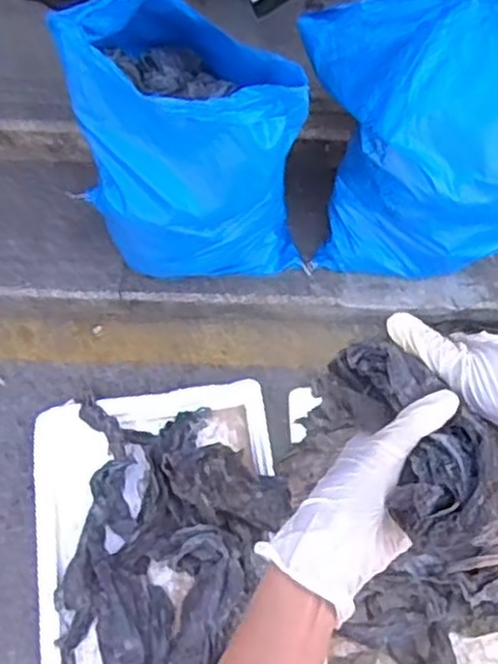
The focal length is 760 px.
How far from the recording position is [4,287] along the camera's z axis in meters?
1.531

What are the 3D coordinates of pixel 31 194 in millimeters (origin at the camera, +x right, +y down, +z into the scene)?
(-458, -289, 1640)

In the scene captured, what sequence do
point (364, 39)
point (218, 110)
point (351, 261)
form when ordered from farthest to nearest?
1. point (351, 261)
2. point (364, 39)
3. point (218, 110)

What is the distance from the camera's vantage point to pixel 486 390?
42.1 centimetres

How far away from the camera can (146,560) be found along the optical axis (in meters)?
1.391

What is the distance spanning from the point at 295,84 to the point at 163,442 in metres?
0.724

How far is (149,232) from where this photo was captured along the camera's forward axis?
1293mm

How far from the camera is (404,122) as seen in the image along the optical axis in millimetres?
1205

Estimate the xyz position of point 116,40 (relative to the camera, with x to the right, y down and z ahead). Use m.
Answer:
(-0.212, -0.470, 1.255)

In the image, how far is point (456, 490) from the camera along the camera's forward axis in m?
0.408

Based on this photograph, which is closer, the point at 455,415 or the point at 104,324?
the point at 455,415

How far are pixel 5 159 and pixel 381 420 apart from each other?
141.6cm

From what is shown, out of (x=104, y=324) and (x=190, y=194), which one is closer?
(x=190, y=194)

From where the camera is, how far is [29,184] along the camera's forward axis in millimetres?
1648

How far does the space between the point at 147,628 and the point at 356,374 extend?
1.037 meters

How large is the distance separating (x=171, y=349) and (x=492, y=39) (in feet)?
2.797

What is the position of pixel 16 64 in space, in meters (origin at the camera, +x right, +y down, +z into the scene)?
(-0.462, -0.534, 1.562)

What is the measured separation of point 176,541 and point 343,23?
93.8cm

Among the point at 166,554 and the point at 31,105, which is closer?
the point at 166,554

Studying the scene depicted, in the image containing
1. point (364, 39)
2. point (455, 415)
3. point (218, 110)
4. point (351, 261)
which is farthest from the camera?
point (351, 261)

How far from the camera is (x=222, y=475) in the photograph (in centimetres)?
138.4

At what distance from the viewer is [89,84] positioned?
3.759 feet

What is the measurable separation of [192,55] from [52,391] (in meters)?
0.727
